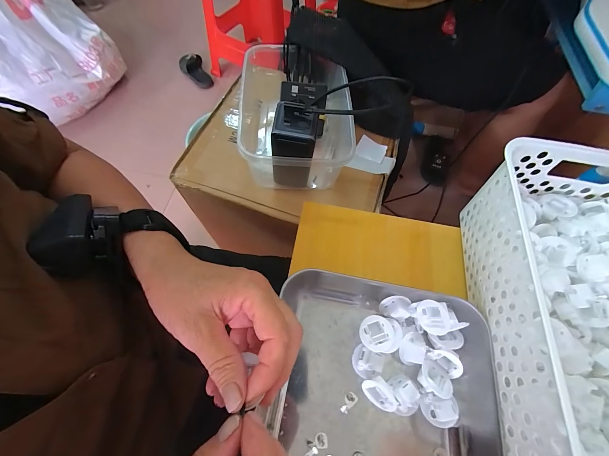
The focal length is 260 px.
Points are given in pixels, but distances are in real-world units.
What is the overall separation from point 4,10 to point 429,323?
1.50m

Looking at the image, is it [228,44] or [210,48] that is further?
[210,48]

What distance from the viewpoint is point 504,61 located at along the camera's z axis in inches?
18.87

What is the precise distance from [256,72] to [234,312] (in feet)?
1.78

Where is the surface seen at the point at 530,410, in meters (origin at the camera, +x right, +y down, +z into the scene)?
(0.162, 0.131, 0.187)

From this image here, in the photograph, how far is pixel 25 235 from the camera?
166 millimetres

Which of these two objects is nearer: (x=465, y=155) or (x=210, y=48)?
(x=465, y=155)

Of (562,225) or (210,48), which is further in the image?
(210,48)

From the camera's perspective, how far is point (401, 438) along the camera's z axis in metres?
0.24

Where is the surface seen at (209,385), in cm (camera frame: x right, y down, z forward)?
(-7.0, 11.6, 19.2)

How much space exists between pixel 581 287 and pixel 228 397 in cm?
33.0

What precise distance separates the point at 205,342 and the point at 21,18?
1462 mm

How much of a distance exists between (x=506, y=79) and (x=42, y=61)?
4.698ft

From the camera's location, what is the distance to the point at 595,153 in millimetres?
258

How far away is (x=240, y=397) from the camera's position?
6.04 inches

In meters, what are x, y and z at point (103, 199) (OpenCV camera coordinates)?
(-0.174, -0.025, 0.226)

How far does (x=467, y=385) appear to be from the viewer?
0.26m

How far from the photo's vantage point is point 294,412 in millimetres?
244

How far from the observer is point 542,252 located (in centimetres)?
25.5

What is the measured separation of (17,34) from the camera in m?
0.87

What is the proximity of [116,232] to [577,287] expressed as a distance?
0.41 metres

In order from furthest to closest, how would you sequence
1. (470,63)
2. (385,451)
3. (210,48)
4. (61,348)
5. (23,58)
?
1. (210,48)
2. (23,58)
3. (470,63)
4. (385,451)
5. (61,348)

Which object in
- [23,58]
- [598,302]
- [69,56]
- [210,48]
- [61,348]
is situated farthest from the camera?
[210,48]
